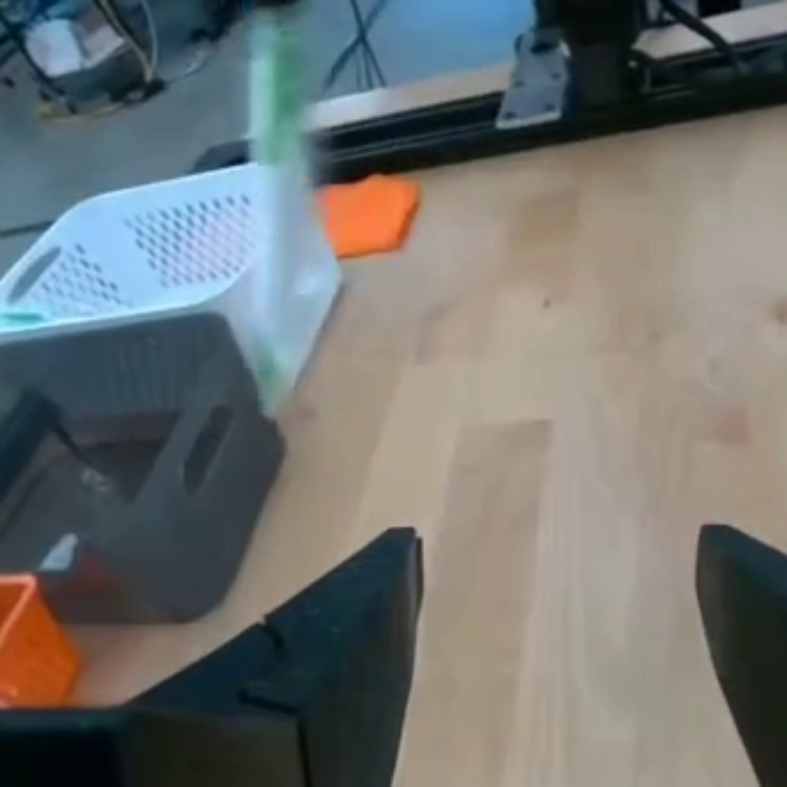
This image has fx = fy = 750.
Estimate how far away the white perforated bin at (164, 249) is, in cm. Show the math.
Real size ≈ 20.6 cm
Edge pixels: (43, 234), (332, 303)
Size in pixels = sqrt((332 - 43)^2 + (303 - 234)^2) = 297 px
Depth = focal length * real size / size in pixels = 750 * 20.6 / 297 = 52.0 cm
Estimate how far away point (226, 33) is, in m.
4.247
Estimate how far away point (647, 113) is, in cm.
53.9
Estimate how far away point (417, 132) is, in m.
0.618
